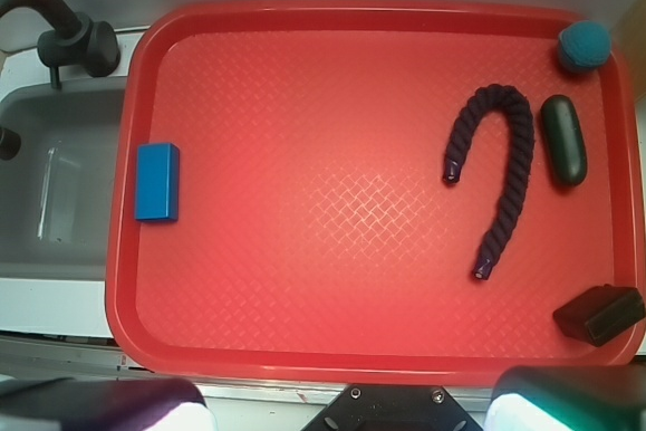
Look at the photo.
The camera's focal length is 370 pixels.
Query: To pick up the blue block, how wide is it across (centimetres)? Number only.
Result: 3.3
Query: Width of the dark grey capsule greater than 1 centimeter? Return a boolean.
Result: True
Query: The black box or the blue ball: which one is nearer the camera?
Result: black box
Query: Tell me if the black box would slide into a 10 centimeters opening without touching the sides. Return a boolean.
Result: True
